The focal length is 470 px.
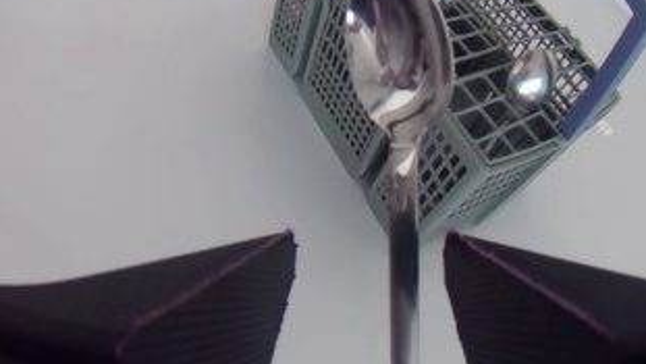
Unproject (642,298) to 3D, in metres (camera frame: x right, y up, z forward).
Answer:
(0.046, -0.019, 0.056)

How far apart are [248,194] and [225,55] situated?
0.126 m

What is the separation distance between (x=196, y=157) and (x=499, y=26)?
0.218m

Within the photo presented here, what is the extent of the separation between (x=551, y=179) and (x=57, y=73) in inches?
16.51

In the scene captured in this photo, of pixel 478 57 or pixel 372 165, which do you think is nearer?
pixel 478 57

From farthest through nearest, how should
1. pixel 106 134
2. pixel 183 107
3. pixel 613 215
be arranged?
pixel 613 215
pixel 183 107
pixel 106 134

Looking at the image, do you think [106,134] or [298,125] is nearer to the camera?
[106,134]

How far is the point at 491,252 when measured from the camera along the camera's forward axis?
0.097 m

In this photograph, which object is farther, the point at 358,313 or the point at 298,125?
the point at 298,125

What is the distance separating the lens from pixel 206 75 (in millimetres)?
352

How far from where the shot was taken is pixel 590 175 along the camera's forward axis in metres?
0.391

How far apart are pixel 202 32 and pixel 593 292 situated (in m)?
0.371

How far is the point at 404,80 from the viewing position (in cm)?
10.0

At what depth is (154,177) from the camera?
30.2cm

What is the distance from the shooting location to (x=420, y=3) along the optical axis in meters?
0.096

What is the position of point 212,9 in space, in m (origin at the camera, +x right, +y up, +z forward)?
(-0.100, 0.149, 0.391)

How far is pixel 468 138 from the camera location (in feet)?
0.710

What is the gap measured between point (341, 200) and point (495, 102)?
130mm

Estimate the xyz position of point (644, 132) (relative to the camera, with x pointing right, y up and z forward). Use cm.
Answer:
(36.5, 4.7, 44.7)

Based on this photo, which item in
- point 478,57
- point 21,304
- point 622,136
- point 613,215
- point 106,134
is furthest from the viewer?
point 622,136

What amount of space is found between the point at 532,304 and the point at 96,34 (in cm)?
38.2

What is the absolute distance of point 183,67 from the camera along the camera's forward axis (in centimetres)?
35.2

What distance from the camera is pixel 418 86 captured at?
0.099m
